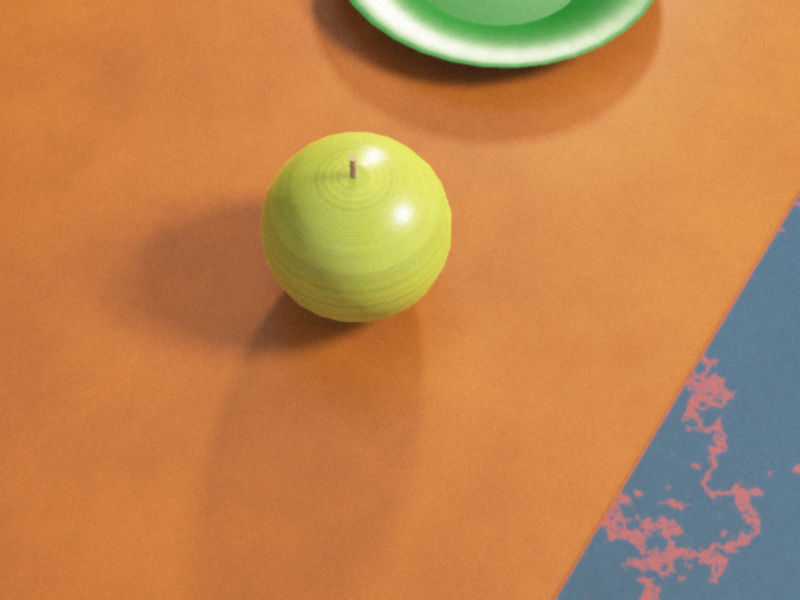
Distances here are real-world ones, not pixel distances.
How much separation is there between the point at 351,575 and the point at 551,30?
0.251 meters

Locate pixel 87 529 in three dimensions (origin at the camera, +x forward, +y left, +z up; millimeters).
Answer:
(424, 108, -79)

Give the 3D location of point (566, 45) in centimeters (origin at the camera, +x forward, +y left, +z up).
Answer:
(51.8, -7.0, 10.8)

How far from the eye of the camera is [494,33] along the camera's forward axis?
528 millimetres

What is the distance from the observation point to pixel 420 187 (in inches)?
16.82

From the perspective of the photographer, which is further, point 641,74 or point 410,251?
point 641,74

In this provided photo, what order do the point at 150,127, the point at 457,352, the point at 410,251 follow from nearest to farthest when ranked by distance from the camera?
the point at 410,251
the point at 457,352
the point at 150,127

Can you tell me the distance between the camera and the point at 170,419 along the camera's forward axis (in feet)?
1.460

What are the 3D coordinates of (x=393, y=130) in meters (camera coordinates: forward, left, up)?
(0.512, 0.003, 0.071)

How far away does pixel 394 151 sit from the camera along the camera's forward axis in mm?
433

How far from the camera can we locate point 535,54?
0.515 meters

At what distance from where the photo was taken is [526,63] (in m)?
0.512

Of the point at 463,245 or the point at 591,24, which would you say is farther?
the point at 591,24

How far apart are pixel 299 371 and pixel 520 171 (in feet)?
0.414

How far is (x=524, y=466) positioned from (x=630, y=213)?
11.9cm

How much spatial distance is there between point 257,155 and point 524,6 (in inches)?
5.47

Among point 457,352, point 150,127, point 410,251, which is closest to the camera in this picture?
point 410,251

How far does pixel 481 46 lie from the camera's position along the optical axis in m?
0.520

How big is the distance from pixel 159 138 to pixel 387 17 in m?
0.110

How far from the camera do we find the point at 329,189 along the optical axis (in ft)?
1.376

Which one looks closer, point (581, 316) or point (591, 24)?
point (581, 316)

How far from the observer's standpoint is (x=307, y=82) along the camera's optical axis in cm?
52.5

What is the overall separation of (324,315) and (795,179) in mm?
205
